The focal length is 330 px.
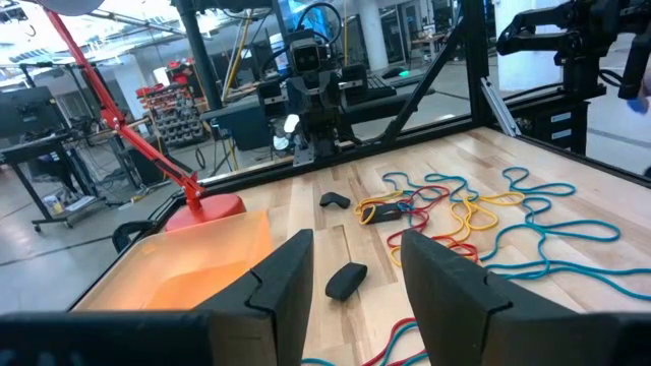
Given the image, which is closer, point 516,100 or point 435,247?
point 435,247

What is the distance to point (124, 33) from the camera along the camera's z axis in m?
3.291

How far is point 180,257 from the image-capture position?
1.333 feet

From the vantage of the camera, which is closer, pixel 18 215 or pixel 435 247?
pixel 435 247

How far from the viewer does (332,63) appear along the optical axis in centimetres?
53.8

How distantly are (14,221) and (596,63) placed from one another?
440.0 cm

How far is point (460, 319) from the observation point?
68 mm

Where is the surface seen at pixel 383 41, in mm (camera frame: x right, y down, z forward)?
(558, -1456, 3297)

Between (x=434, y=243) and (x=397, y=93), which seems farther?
(x=397, y=93)

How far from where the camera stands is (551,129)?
752 mm

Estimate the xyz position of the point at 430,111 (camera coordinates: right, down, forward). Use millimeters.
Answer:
(211, -154, 679)

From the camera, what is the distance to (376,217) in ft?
1.254

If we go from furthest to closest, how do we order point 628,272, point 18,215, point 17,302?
1. point 18,215
2. point 17,302
3. point 628,272

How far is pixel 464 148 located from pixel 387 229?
212 mm

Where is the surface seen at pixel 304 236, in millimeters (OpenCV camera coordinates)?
(-7, 15, 99)

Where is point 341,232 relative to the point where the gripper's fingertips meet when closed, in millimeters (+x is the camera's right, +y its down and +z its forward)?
(5, 34, 268)

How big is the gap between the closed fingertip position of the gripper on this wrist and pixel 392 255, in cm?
22.6

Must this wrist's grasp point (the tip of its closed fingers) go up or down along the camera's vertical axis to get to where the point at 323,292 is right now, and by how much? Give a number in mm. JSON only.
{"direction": "down", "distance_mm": 79}

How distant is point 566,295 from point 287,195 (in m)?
0.349

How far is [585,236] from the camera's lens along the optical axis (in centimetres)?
28.5

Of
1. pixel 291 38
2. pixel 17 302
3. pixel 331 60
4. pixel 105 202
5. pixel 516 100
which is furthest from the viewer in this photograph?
pixel 105 202

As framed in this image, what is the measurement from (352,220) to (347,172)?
132mm

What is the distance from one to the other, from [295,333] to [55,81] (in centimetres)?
423.2

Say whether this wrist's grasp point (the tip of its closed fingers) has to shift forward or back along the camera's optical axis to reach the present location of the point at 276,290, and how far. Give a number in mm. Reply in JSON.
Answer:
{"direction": "back", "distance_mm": 44}

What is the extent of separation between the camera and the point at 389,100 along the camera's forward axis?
725 millimetres

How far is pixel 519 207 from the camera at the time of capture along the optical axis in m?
0.342

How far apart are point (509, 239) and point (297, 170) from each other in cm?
35.1
